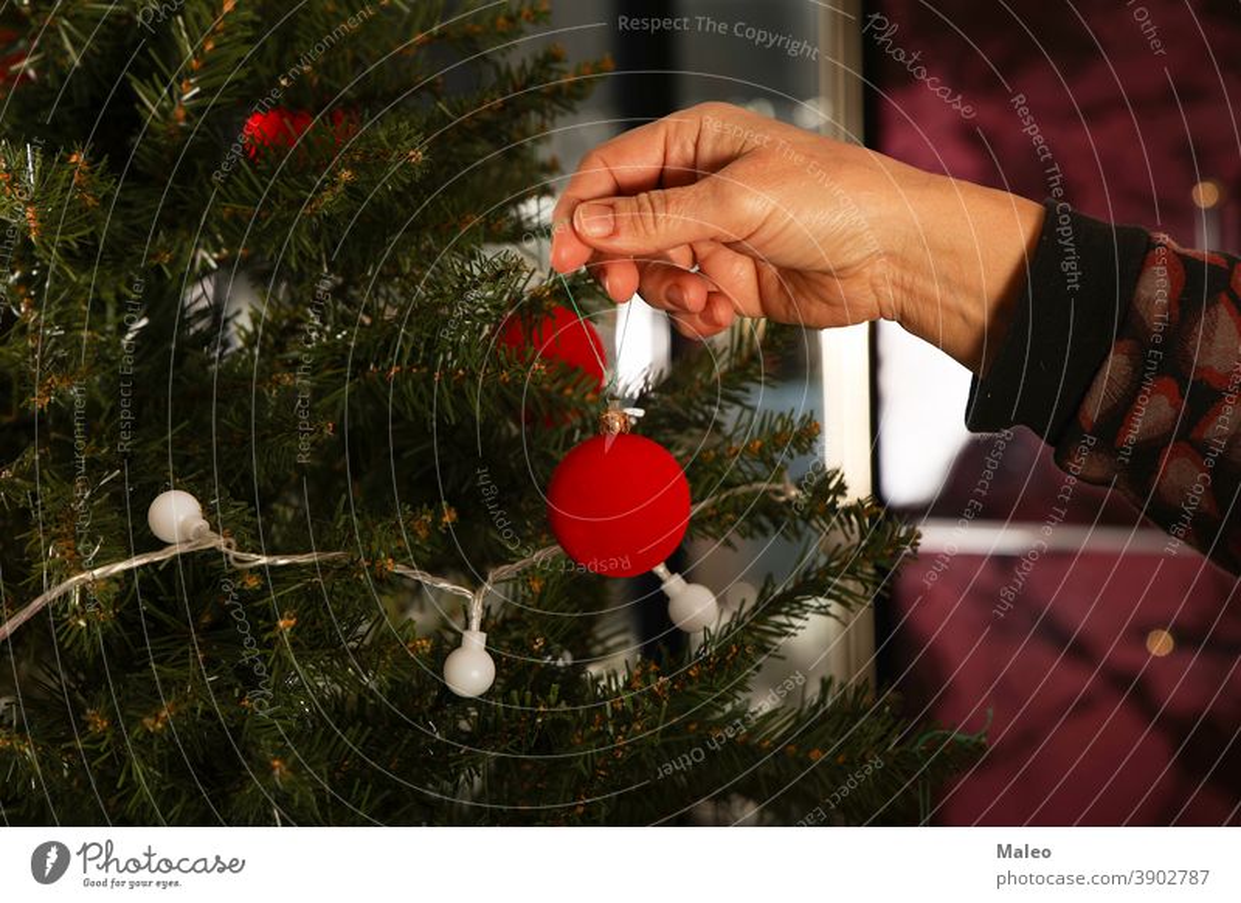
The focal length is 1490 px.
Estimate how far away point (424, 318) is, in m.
0.614
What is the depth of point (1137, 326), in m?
0.649
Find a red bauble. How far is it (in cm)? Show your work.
Position in the image: (619, 505)
Edges: (591, 439), (646, 571)
Size in pixels = sqrt((646 - 591)^2 + (571 - 439)^2) = 143 px
Actual size ≈ 5.5 cm
Distance from the camera = focal length * actual size / size in pixels = 1490 * 5.5 / 143 = 57.3 cm
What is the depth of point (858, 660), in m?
0.749
